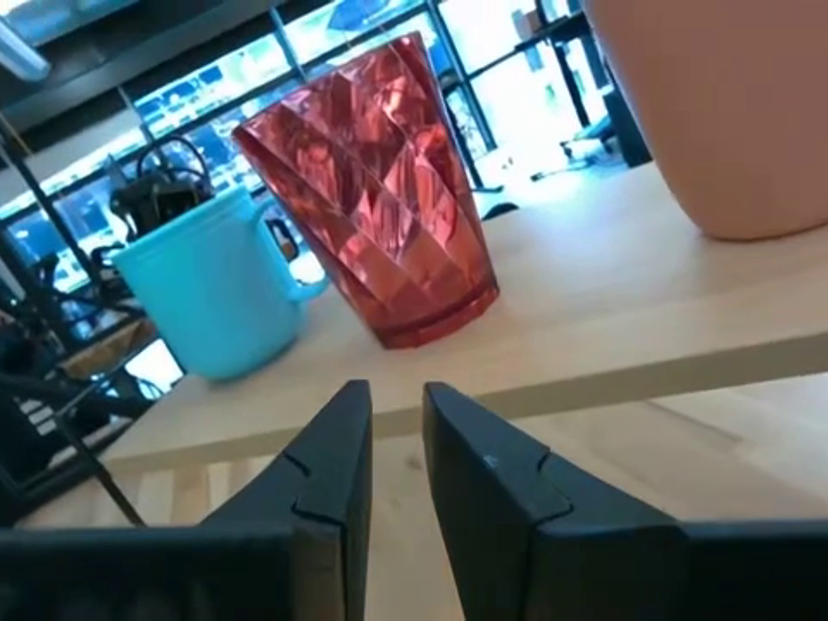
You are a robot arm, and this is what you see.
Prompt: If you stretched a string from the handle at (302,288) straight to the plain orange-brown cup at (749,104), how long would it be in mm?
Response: 219 mm.

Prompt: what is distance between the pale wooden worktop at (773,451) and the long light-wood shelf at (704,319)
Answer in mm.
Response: 180 mm.

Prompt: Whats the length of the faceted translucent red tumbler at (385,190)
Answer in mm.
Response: 111 mm.

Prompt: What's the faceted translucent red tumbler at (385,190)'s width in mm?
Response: 69 mm.

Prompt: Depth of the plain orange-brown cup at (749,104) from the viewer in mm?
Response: 160 mm.

